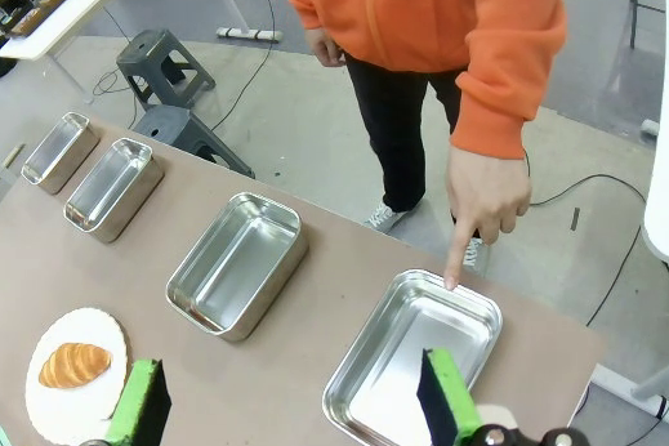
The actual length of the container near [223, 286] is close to 19.0 cm.
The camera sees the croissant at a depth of 61.9 cm.
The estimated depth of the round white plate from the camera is 61.8 cm.
